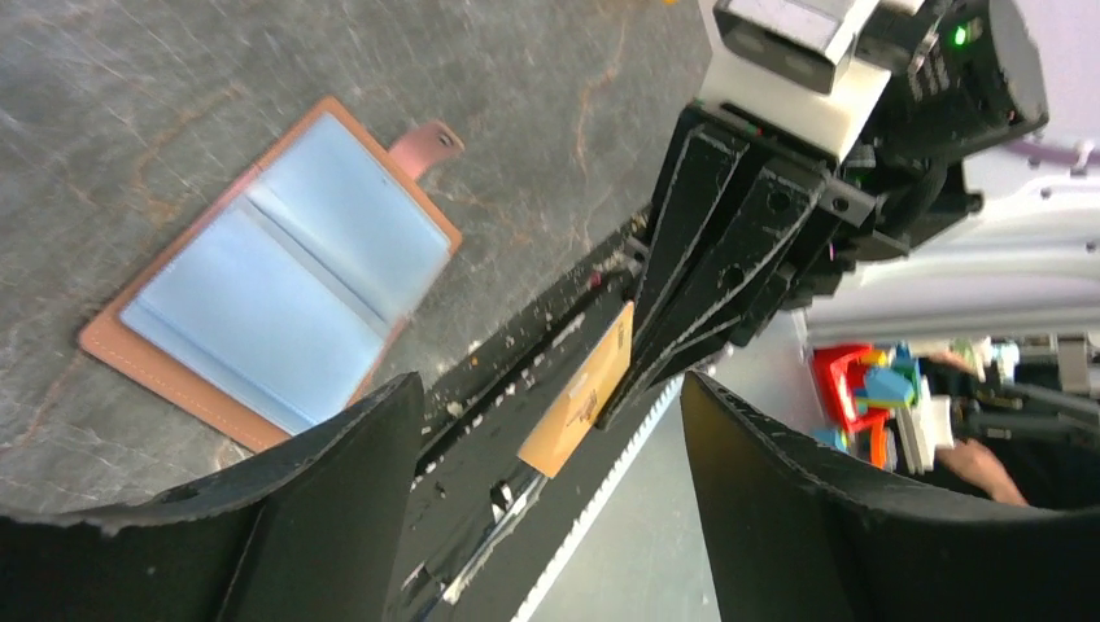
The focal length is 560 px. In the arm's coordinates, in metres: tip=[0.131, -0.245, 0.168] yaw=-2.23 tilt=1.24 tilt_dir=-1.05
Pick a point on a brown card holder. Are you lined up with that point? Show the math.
Brown card holder: pixel (274, 277)
Spot straight below the gripper: (299, 397)
Offset right in the image ≈ -0.016 m
Offset up in the image ≈ 0.052 m
Image right, in the arm's axes = (cos(yaw), sin(yaw)) = (cos(-2.23), sin(-2.23)) = (-0.612, -0.790)
Image up, in the arm's axes = (-sin(yaw), cos(yaw)) = (0.790, -0.612)
Move = offset right × image right + offset up × image up = -0.016 × (-0.612, -0.790) + 0.052 × (0.790, -0.612) = (0.051, -0.019) m
Goal = tip + move = (0.131, -0.245) + (0.051, -0.019) = (0.182, -0.264) m
Distance to move = √(0.051² + (-0.019)²) = 0.054 m
Lined up (within 0.02 m)? 0.054 ≥ 0.02, so no
